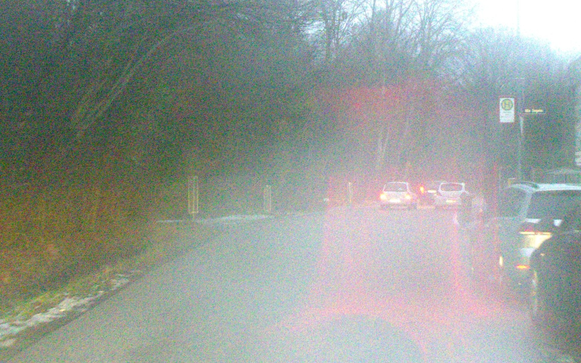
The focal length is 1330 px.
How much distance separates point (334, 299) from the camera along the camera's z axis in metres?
15.2

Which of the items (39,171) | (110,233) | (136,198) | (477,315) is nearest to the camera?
(477,315)

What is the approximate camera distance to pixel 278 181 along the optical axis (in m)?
57.5

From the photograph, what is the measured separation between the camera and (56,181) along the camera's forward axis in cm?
2522

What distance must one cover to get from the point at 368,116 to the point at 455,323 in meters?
60.7

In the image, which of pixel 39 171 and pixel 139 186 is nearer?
pixel 39 171

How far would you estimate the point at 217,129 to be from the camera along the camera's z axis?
49.6m

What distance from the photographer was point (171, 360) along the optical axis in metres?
10.4

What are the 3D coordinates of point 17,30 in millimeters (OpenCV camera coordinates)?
(-4121, -2271, 20086)

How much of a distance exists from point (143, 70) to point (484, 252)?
929 centimetres

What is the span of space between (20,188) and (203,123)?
93.6 feet

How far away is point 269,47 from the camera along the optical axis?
52.5m

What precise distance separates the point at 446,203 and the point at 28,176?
156 ft

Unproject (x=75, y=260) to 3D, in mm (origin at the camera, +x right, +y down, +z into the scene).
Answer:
(-4256, 1550, 26381)

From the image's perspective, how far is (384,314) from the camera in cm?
1395

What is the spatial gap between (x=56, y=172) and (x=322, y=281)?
26.5 feet

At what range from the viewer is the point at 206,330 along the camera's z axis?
1234 centimetres

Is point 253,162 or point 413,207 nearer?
point 253,162

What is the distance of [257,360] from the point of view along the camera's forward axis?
34.2ft

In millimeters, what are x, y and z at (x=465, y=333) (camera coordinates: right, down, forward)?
(1604, 1386, 12184)

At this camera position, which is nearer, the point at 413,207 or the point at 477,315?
the point at 477,315

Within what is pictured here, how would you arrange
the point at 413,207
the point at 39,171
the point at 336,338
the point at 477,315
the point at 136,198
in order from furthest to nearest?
1. the point at 413,207
2. the point at 136,198
3. the point at 39,171
4. the point at 477,315
5. the point at 336,338

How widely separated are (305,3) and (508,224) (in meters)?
9.27
